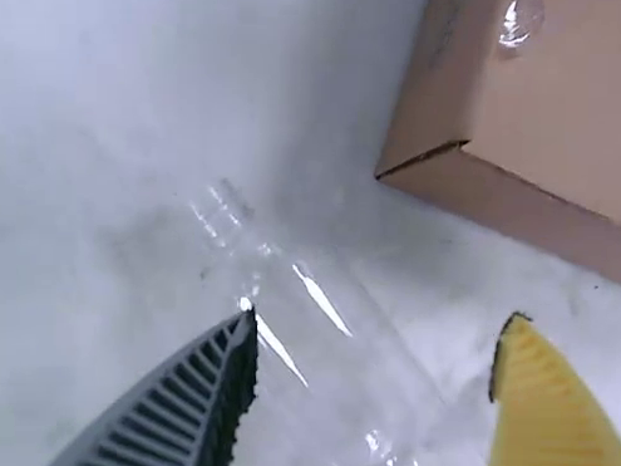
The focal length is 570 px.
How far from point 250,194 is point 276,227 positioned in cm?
1.4

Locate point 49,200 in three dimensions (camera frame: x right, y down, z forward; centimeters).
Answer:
(-7.4, -0.9, 16.0)

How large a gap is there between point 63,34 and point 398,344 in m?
0.14

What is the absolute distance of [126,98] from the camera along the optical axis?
6.66 inches

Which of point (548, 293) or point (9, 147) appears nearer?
point (9, 147)

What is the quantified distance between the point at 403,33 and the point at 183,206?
0.10 meters

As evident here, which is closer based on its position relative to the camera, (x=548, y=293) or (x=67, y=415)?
(x=67, y=415)

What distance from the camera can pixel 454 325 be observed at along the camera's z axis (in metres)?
0.19

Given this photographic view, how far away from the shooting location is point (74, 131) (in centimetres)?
16.4

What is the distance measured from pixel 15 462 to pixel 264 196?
101 mm

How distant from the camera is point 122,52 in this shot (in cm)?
17.0

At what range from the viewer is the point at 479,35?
14.7 cm

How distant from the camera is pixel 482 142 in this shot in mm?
206

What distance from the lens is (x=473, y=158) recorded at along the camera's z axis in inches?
5.68

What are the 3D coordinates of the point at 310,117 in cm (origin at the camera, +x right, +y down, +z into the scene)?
(0.0, -3.8, 18.6)

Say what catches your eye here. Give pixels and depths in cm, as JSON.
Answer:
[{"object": "cardboard box", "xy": [548, 219], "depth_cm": 17.1}]

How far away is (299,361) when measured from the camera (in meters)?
0.18
